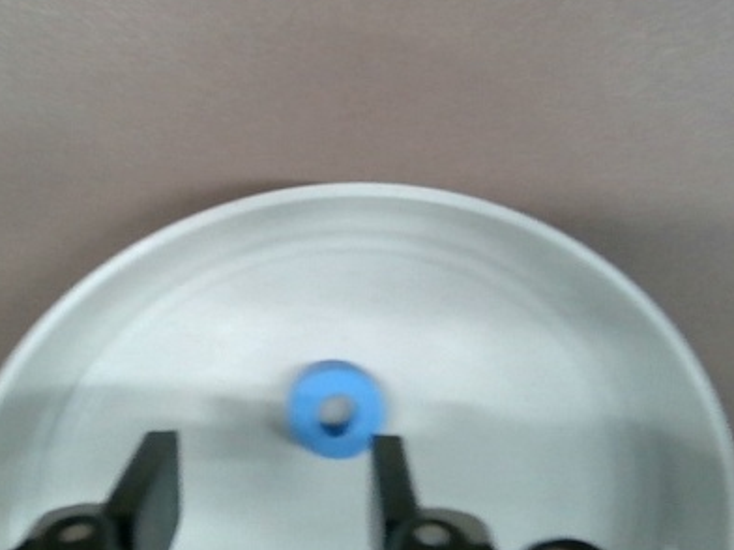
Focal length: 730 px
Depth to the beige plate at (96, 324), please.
17.3 centimeters

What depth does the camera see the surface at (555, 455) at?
20.6 centimeters

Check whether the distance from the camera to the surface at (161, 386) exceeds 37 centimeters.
nope

